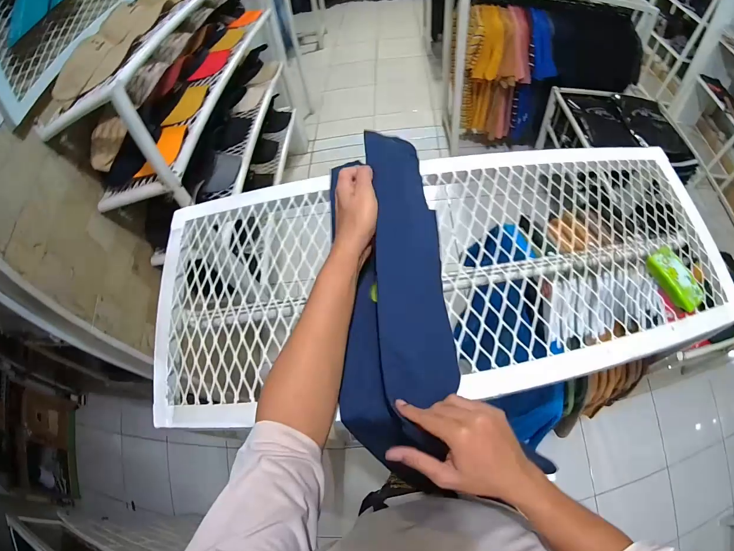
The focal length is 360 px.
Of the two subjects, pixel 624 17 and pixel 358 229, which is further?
pixel 624 17

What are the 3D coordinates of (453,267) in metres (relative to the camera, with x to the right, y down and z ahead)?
(0.121, -0.011, 0.500)

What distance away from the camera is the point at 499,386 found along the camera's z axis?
0.408 meters

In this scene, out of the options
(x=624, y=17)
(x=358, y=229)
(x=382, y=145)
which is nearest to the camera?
(x=358, y=229)

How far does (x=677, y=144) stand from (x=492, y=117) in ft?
3.128

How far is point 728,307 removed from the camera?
36.4cm

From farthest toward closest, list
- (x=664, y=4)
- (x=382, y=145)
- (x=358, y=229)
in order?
(x=664, y=4) → (x=382, y=145) → (x=358, y=229)

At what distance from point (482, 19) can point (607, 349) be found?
1.511 metres

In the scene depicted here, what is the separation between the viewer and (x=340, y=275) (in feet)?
1.382

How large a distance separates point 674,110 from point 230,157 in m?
2.439

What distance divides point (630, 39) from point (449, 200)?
159.7 centimetres

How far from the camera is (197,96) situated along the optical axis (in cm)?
78.2

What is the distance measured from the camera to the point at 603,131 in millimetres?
1096

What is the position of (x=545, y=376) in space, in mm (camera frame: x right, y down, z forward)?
(217, 130, 403)

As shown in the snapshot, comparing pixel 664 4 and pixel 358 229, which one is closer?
pixel 358 229

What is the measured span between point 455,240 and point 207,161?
802mm

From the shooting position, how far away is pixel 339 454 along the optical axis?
52.70 inches

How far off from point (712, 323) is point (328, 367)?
56.3cm

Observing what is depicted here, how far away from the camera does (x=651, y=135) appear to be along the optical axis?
1050mm

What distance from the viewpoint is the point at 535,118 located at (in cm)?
154.8

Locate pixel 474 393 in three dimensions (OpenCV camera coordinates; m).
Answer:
(0.124, 0.143, 0.409)

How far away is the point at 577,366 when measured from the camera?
0.399 m
